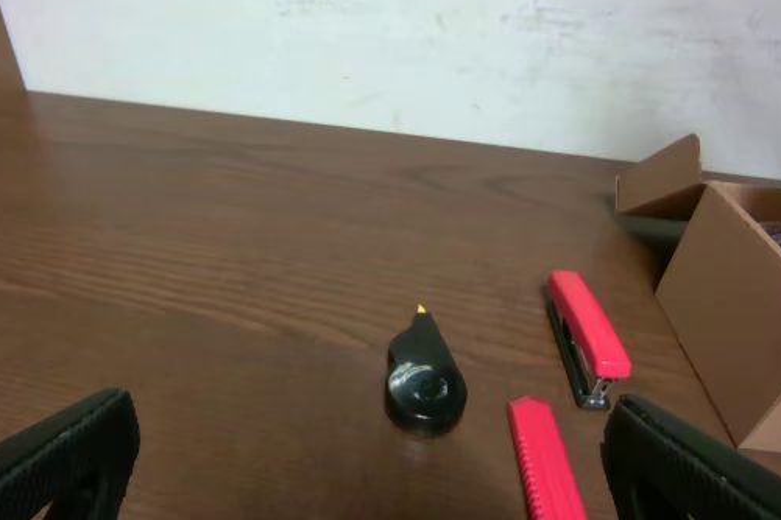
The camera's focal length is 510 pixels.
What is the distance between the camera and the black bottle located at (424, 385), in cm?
27.8 cm.
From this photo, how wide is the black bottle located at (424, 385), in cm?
4.3 cm.
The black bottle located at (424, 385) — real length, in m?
0.062 m.
